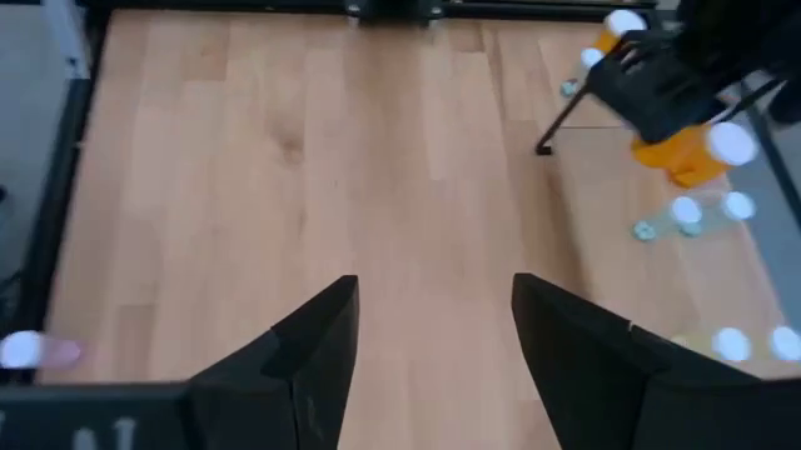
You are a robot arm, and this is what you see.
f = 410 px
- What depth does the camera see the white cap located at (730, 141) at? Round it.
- 39 cm
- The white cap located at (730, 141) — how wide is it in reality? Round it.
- 5 cm
